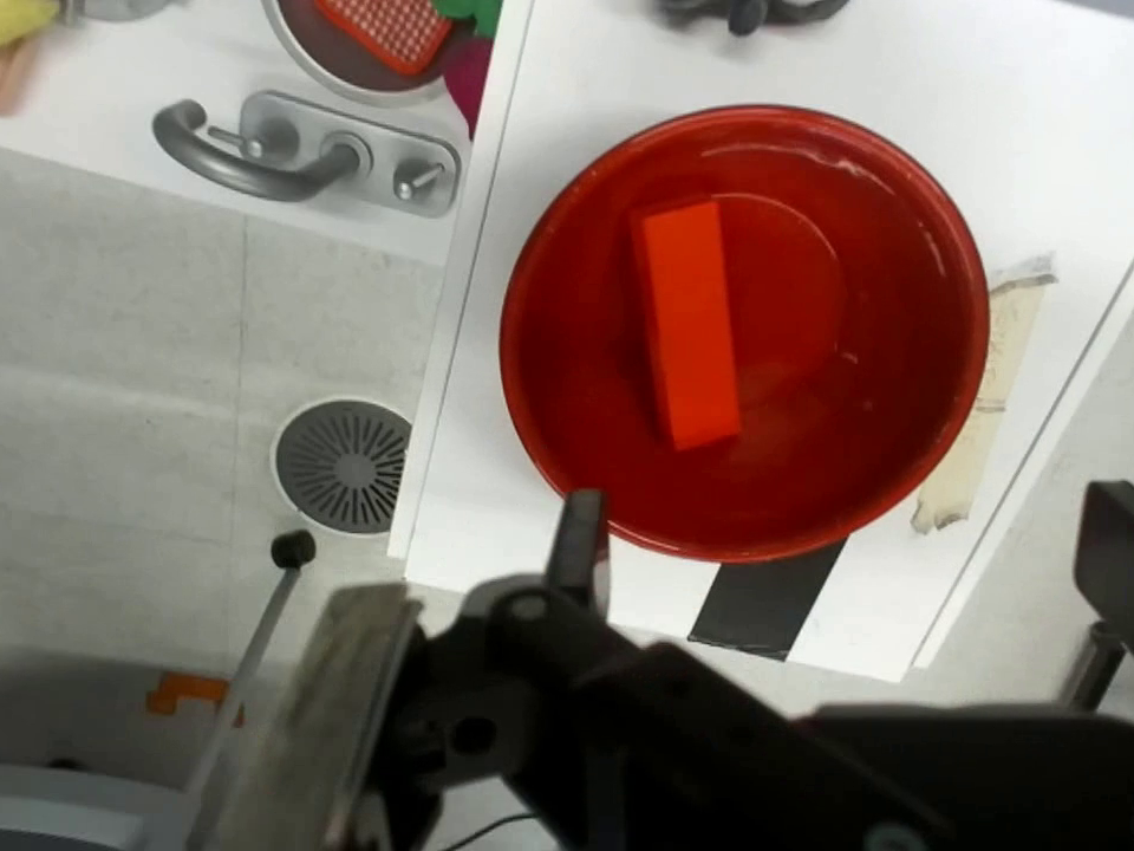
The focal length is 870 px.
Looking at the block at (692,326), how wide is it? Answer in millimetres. 29 millimetres
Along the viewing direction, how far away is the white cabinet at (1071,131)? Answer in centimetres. 30.4 centimetres
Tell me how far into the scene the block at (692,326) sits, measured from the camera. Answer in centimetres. 30.0 centimetres
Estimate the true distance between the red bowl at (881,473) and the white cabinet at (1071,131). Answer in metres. 0.137 metres
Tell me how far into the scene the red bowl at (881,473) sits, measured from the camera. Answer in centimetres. 30.3 centimetres
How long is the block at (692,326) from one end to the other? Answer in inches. 3.3 inches
